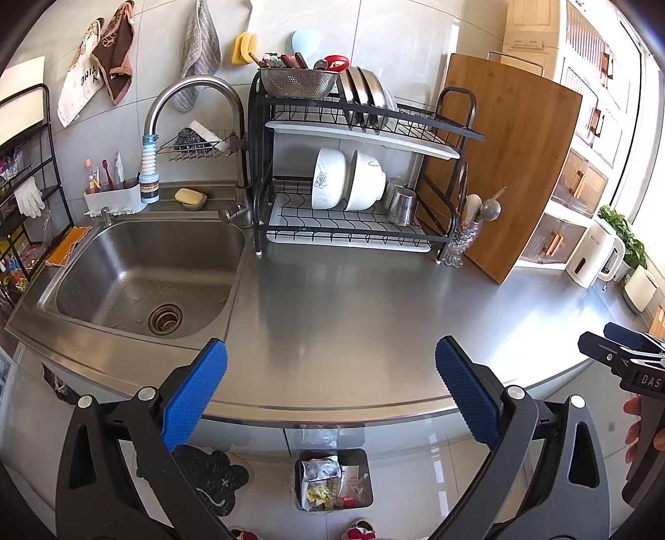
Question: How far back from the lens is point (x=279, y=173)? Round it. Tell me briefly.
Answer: Looks like 26in.

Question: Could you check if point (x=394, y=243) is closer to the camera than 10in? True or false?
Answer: False

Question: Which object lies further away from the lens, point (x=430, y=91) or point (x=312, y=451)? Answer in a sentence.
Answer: Point (x=312, y=451), it's more distant.

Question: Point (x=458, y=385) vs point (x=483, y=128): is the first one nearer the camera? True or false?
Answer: True

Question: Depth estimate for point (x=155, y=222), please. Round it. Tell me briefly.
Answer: 24in or so.

